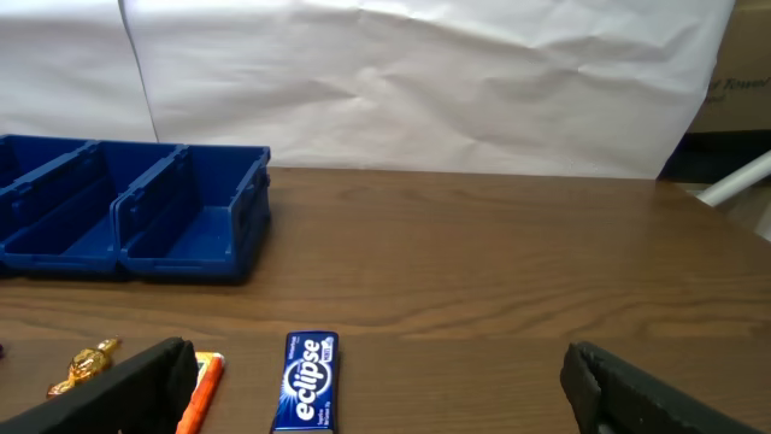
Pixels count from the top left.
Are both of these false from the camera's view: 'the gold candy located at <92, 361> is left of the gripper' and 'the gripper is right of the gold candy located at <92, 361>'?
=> no
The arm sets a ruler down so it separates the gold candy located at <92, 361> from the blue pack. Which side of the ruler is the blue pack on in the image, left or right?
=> right
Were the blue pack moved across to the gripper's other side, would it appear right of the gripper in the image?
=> yes
